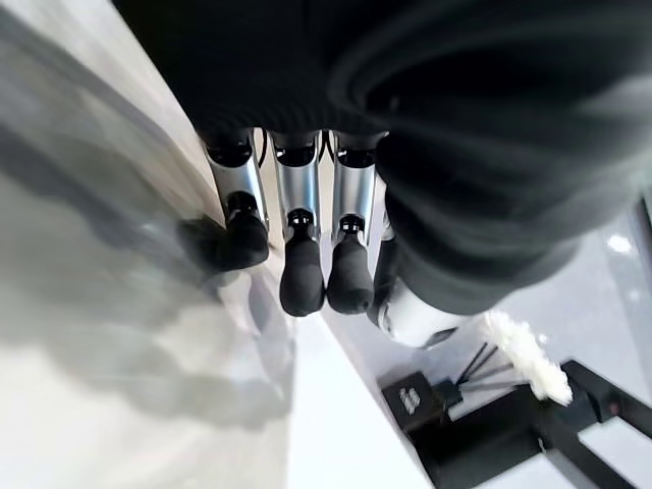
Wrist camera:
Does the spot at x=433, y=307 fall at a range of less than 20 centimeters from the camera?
Yes
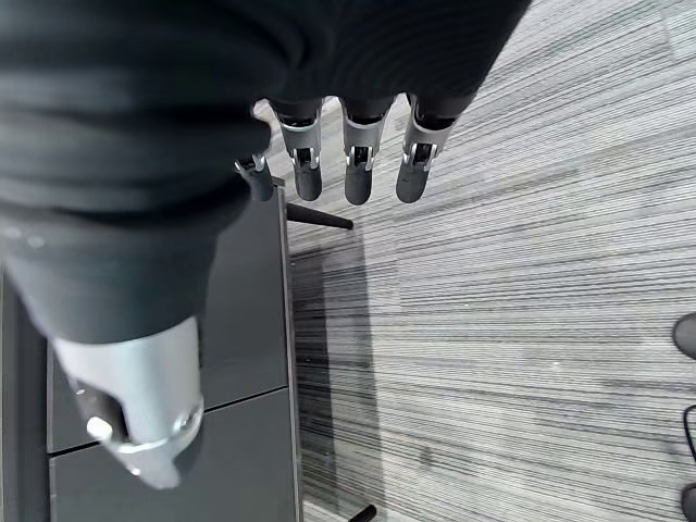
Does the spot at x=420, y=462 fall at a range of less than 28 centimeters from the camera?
No
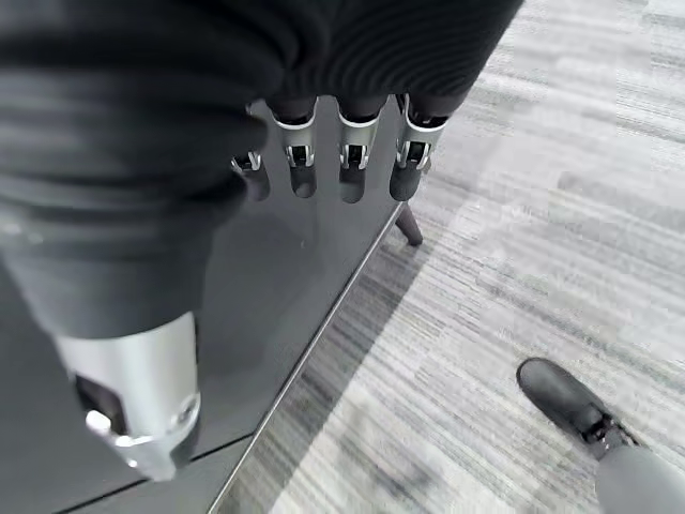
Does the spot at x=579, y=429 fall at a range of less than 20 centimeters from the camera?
No
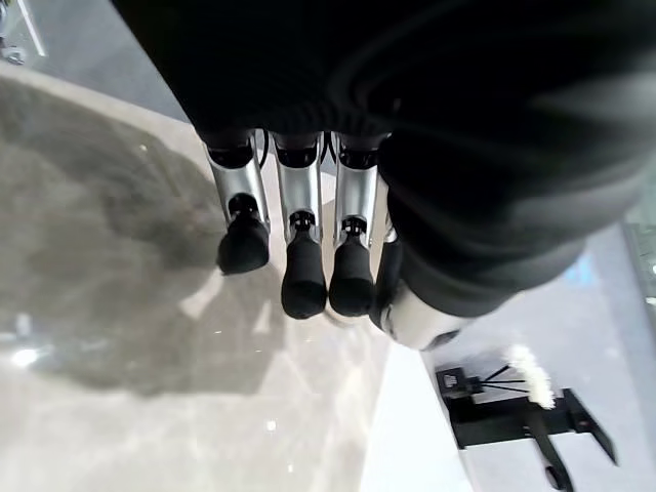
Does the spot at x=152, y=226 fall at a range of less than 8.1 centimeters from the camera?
No
